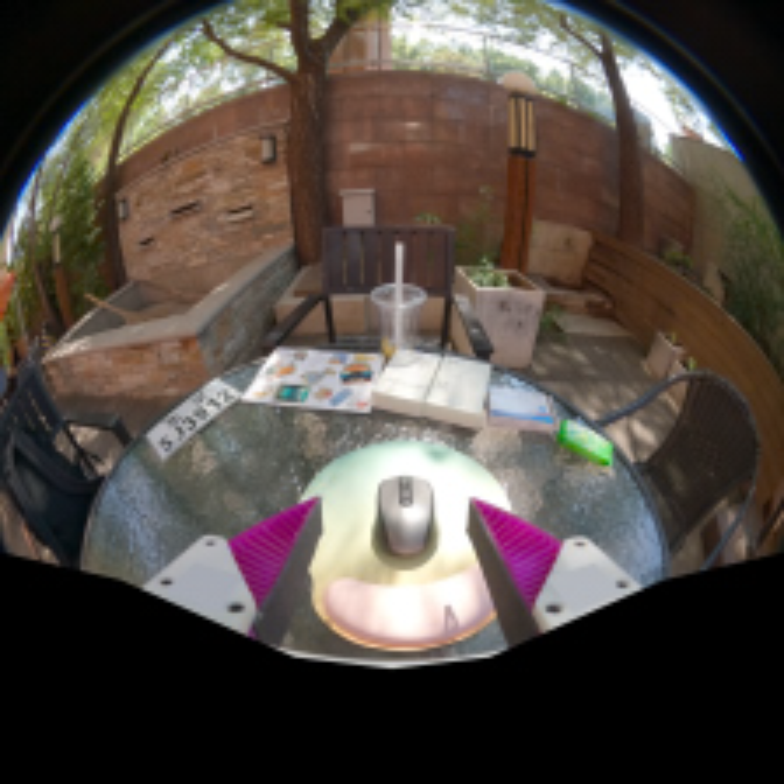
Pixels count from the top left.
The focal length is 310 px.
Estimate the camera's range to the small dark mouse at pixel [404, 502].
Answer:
0.271m.
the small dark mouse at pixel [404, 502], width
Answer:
0.048m.
